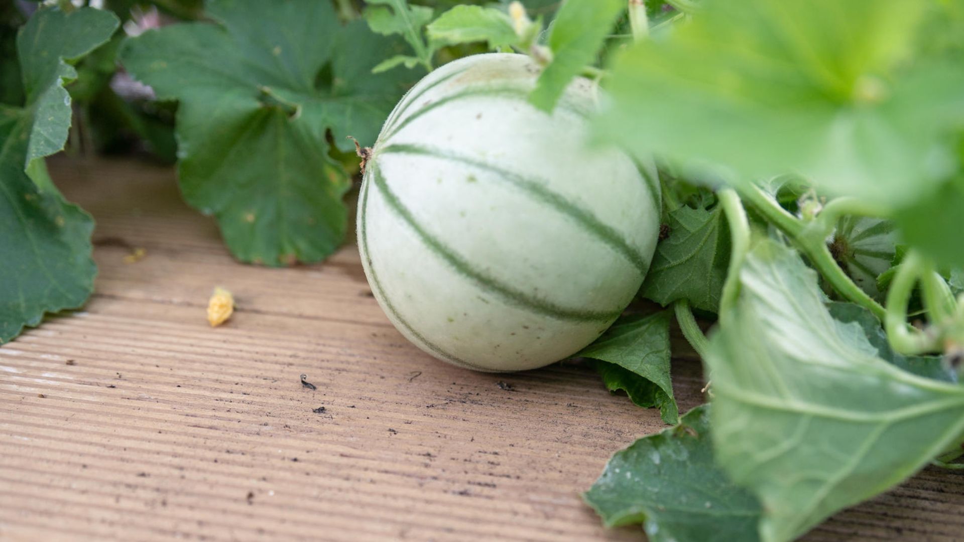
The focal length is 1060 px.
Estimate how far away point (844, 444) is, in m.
0.38
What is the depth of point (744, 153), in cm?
33.2
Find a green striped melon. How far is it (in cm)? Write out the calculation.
Location: (502, 219)
Endpoints: (433, 72), (566, 355)
Span in pixels = √((566 − 433)² + (355 − 72)²) = 313 px
True span ≈ 13.6 cm
Depth = focal length × true span ÷ span in pixels = 1060 × 13.6 ÷ 313 = 46.1 cm
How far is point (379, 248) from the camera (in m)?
0.47
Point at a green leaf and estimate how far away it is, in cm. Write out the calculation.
Location: (675, 488)
Endpoints: (603, 470), (759, 509)
Span in pixels = √((759 − 603)² + (509 − 470)²) = 161 px
True span ≈ 6.4 cm
Depth = focal length × true span ÷ span in pixels = 1060 × 6.4 ÷ 161 = 42.1 cm
